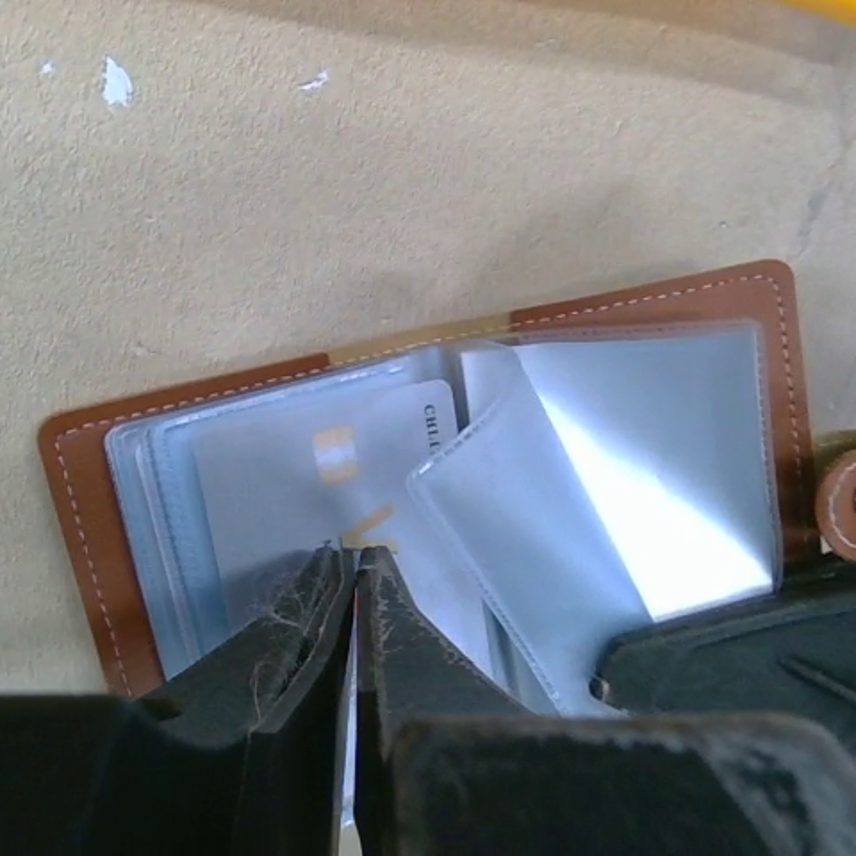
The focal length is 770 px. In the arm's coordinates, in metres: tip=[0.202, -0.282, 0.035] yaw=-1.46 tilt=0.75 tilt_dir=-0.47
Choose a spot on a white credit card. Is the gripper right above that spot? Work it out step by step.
White credit card: pixel (307, 464)
Going straight down, the gripper lands at: (309, 526)
Error right in the picture ≈ -0.004 m
Error up in the picture ≈ 0.017 m
Picture right, in the arm's axes = (cos(yaw), sin(yaw)) = (cos(-1.46), sin(-1.46)) = (0.111, -0.994)
Picture up, in the arm's axes = (-sin(yaw), cos(yaw)) = (0.994, 0.111)
Move = error right × picture right + error up × picture up = -0.004 × (0.111, -0.994) + 0.017 × (0.994, 0.111) = (0.016, 0.006) m
Goal = tip + move = (0.202, -0.282) + (0.016, 0.006) = (0.218, -0.276) m
Length of the move = √(0.016² + 0.006²) = 0.017 m
Lined up (within 0.02 m)? 0.017 < 0.02, so yes
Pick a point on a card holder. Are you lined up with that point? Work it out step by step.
Card holder: pixel (742, 295)
Going straight down, the gripper lands at: (309, 526)
Error right in the picture ≈ 0.083 m
Error up in the picture ≈ 0.050 m
Picture right, in the arm's axes = (cos(yaw), sin(yaw)) = (cos(-1.46), sin(-1.46)) = (0.111, -0.994)
Picture up, in the arm's axes = (-sin(yaw), cos(yaw)) = (0.994, 0.111)
Move = error right × picture right + error up × picture up = 0.083 × (0.111, -0.994) + 0.050 × (0.994, 0.111) = (0.059, -0.077) m
Goal = tip + move = (0.202, -0.282) + (0.059, -0.077) = (0.261, -0.359) m
Length of the move = √(0.059² + (-0.077)²) = 0.097 m
Lined up (within 0.02 m)? 0.097 ≥ 0.02, so no
